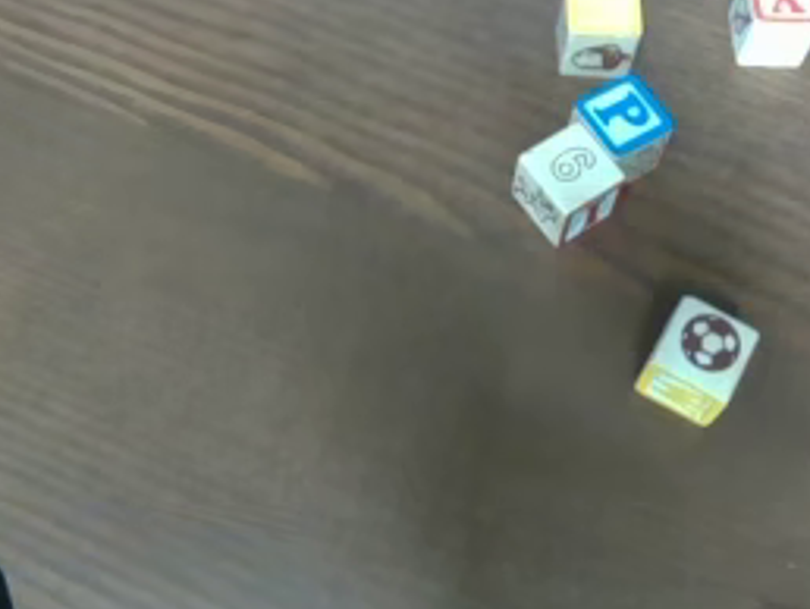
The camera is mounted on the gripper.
The pale block located at (701, 356) measures 1.2 inches across.
The image puts the pale block located at (701, 356) at a depth of 13.9 inches.
